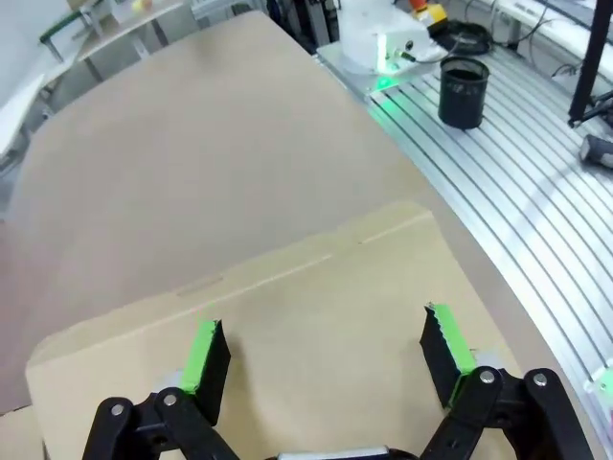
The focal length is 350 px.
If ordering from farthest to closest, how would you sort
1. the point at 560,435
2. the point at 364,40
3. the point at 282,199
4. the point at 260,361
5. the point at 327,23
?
the point at 327,23 > the point at 364,40 > the point at 282,199 > the point at 260,361 > the point at 560,435

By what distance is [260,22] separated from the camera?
59.9 centimetres

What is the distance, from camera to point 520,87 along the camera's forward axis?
1.830 ft

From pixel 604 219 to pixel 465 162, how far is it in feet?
0.80

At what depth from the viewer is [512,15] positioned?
0.56 metres

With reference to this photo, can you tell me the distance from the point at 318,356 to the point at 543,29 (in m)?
0.76

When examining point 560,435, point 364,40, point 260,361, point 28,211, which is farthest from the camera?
point 364,40

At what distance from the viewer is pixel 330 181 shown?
33.0 cm

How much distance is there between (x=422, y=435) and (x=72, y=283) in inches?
14.86

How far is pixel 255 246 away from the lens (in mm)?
306

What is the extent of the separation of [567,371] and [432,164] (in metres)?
0.35

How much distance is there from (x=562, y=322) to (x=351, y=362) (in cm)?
34.6

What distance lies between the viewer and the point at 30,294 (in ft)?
1.10

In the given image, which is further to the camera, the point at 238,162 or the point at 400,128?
the point at 400,128

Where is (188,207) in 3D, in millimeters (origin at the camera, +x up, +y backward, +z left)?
(29, -350, 124)

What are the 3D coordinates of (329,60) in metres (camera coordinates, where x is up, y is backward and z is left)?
(0.368, -0.673, -0.050)

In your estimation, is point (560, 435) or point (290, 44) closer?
point (560, 435)

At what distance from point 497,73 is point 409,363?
698 mm

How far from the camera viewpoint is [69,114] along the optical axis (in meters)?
0.58

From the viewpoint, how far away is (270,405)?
13.7cm

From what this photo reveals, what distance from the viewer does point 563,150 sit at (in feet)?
1.50

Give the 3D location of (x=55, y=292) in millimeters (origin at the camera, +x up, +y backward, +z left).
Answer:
(-67, -328, 293)
